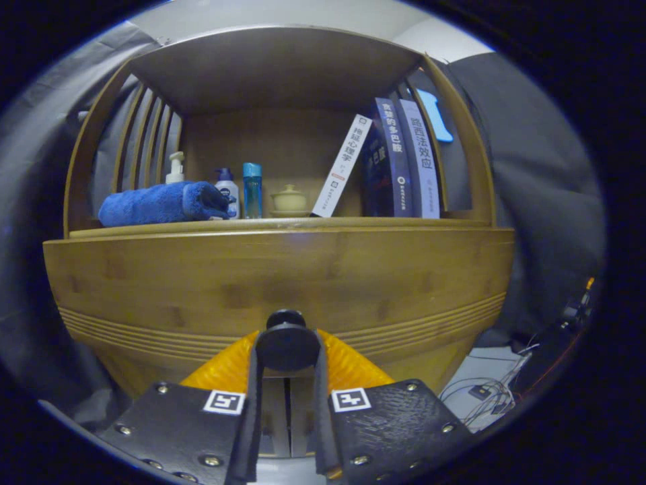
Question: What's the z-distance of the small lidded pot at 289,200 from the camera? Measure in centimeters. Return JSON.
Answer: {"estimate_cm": 41.4}

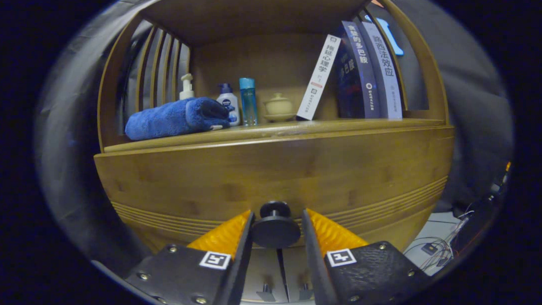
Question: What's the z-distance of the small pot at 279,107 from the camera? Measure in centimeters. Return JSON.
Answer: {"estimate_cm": 37.4}

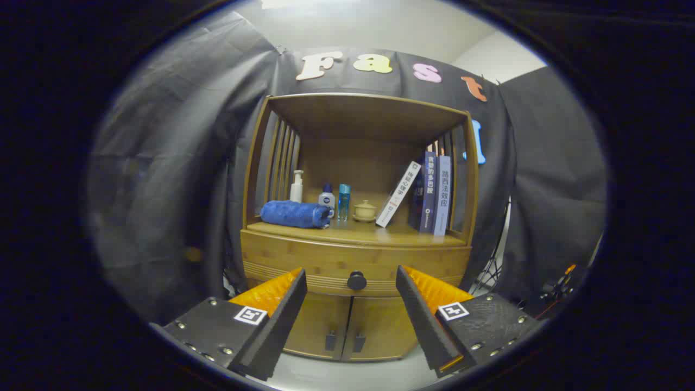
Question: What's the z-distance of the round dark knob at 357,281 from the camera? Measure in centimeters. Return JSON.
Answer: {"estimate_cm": 30.9}

